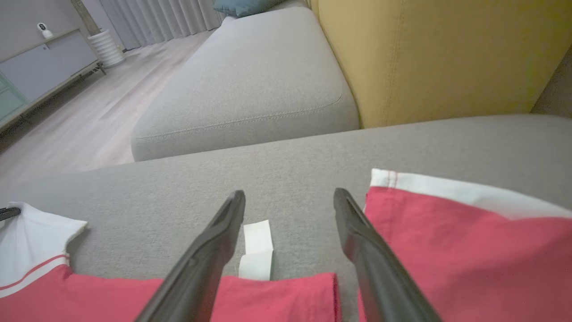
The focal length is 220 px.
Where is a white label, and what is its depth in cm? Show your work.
Position in the image: (256, 251)
Opposite edges: (254, 279), (261, 221)
Size in pixels = sqrt((261 - 254)**2 + (279 - 221)**2) = 58 px
Actual size ~ 5.4 cm
Depth = focal length * actual size / size in pixels = 220 * 5.4 / 58 = 20.5 cm
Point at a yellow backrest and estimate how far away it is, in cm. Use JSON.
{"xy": [447, 53], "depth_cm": 31.3}
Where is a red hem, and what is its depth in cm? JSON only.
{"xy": [268, 295], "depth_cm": 16.7}
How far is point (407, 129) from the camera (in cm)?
31.5
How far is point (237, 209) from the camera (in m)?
0.096
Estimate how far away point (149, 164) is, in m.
0.369
